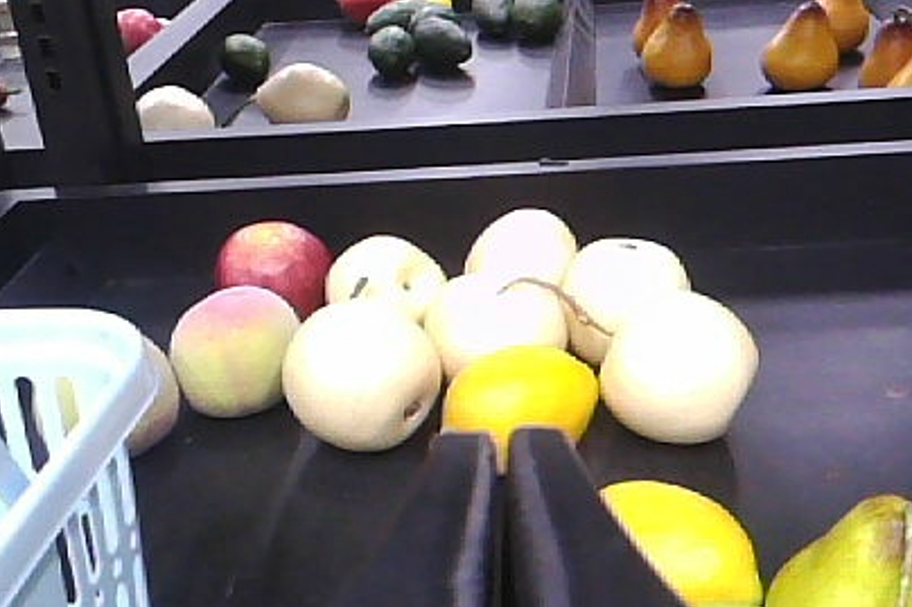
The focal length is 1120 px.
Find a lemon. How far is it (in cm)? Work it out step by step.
Location: (513, 386)
Edge pixels: (443, 430), (591, 375)
Size in pixels = sqrt((591 - 443)^2 + (430 - 375)^2) = 158 px
True size ≈ 8.4 cm
Distance = focal length * true size / size in pixels = 1120 * 8.4 / 158 = 59.5 cm
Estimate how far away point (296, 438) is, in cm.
63.5
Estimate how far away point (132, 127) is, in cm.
89.4
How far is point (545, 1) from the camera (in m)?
1.384
